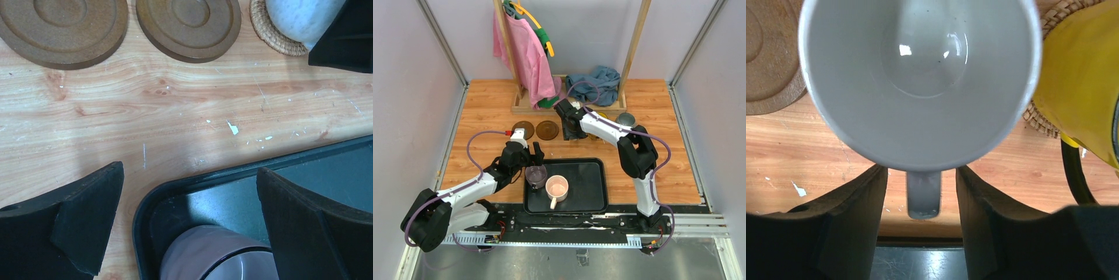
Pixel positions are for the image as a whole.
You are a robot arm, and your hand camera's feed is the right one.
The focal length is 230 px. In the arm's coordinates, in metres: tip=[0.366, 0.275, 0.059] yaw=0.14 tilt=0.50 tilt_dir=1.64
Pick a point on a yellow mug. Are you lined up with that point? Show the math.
Yellow mug: pixel (1078, 87)
Where the gripper would land: (920, 168)
Offset right in the picture: about 0.074 m
Offset up in the picture: about 0.057 m
Picture right, in the arm's axes = (cos(yaw), sin(yaw)) = (cos(0.14), sin(0.14)) = (0.990, 0.140)
Picture up, in the arm's axes = (-sin(yaw), cos(yaw)) = (-0.140, 0.990)
Move = offset right * picture right + offset up * picture up = 0.074 * (0.990, 0.140) + 0.057 * (-0.140, 0.990) = (0.065, 0.067) m
New position = tip + move = (0.366, 0.275) + (0.065, 0.067) = (0.431, 0.342) m
Distance to move = sqrt(0.065^2 + 0.067^2) = 0.093 m
Lined up (within 0.02 m)? 0.093 >= 0.02, so no
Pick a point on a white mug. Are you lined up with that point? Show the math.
White mug: pixel (920, 76)
Where the gripper would land: (920, 168)
Offset right in the picture: about 0.001 m
Offset up in the picture: about 0.056 m
Picture right, in the arm's axes = (cos(yaw), sin(yaw)) = (cos(0.14), sin(0.14)) = (0.990, 0.140)
Picture up, in the arm's axes = (-sin(yaw), cos(yaw)) = (-0.140, 0.990)
Move = offset right * picture right + offset up * picture up = 0.001 * (0.990, 0.140) + 0.056 * (-0.140, 0.990) = (-0.007, 0.056) m
New position = tip + move = (0.366, 0.275) + (-0.007, 0.056) = (0.359, 0.331) m
Distance to move = sqrt((-0.007)^2 + 0.056^2) = 0.056 m
Lined up (within 0.02 m)? 0.056 >= 0.02, so no
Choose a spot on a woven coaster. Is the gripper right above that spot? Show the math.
Woven coaster: pixel (1039, 118)
Where the gripper would land: (920, 168)
Offset right in the picture: about 0.093 m
Offset up in the picture: about 0.023 m
Picture right, in the arm's axes = (cos(yaw), sin(yaw)) = (cos(0.14), sin(0.14)) = (0.990, 0.140)
Picture up, in the arm's axes = (-sin(yaw), cos(yaw)) = (-0.140, 0.990)
Move = offset right * picture right + offset up * picture up = 0.093 * (0.990, 0.140) + 0.023 * (-0.140, 0.990) = (0.089, 0.036) m
New position = tip + move = (0.366, 0.275) + (0.089, 0.036) = (0.455, 0.311) m
Distance to move = sqrt(0.089^2 + 0.036^2) = 0.096 m
Lined up (within 0.02 m)? 0.096 >= 0.02, so no
